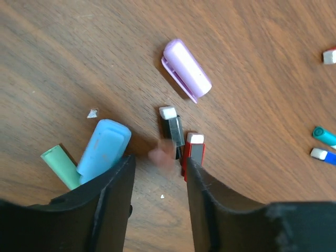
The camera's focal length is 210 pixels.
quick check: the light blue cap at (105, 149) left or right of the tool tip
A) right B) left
B
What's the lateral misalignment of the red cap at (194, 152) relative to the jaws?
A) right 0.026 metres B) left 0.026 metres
A
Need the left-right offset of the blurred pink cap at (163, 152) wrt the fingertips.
right 0.002 metres
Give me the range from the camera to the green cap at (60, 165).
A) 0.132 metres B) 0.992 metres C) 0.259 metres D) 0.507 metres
A
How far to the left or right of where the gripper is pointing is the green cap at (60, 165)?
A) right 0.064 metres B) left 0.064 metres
B
